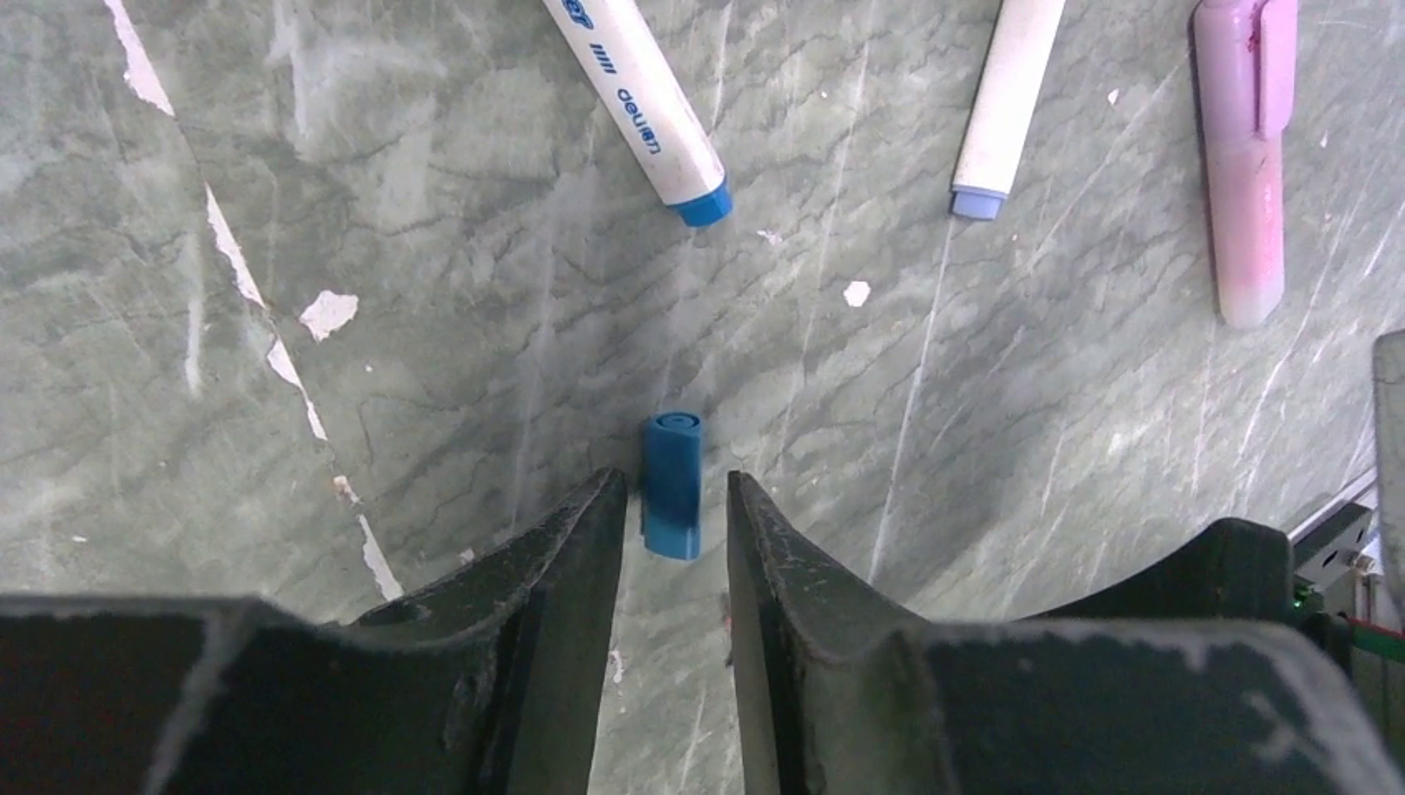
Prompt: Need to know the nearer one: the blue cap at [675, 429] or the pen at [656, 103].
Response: The pen

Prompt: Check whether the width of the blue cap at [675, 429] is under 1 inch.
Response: Yes

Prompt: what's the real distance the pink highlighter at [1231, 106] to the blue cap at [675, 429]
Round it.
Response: 8 inches

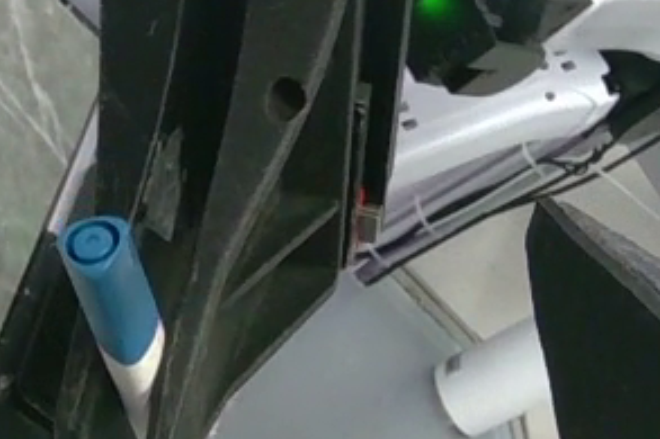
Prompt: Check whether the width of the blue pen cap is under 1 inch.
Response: Yes

